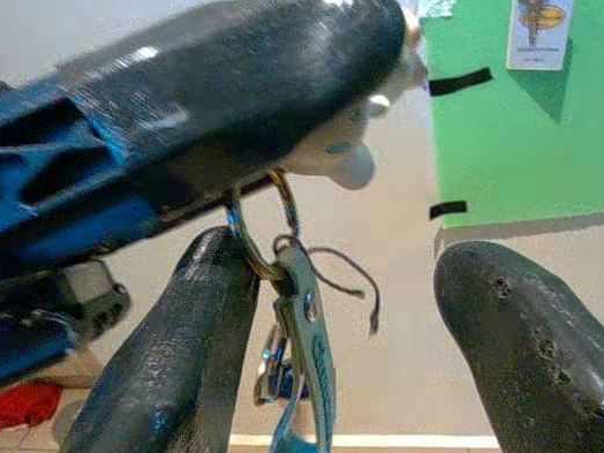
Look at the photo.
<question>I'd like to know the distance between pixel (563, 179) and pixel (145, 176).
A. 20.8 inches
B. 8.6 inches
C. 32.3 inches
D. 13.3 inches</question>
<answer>A. 20.8 inches</answer>
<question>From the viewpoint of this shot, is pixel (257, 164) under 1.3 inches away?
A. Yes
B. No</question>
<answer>B. No</answer>
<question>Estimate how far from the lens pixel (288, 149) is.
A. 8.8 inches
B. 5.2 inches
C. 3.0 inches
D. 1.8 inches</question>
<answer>C. 3.0 inches</answer>
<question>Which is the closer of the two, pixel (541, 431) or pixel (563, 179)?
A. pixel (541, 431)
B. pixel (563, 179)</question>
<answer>A. pixel (541, 431)</answer>
